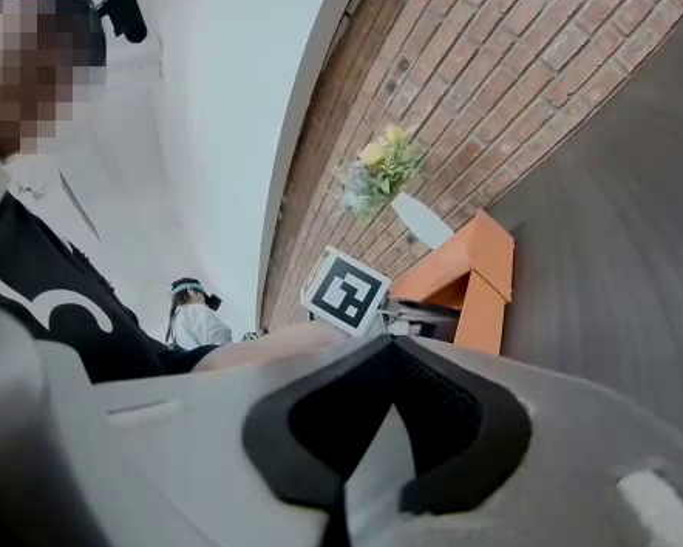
1. Which is further into the scene, the box located at (472, 274) or pixel (280, 166)?
pixel (280, 166)
2. Where along the depth axis is pixel (308, 272), counting from the camera (cm)?
153.9 cm
3. Camera-to-pixel (223, 178) range (cm)?
121.1 cm
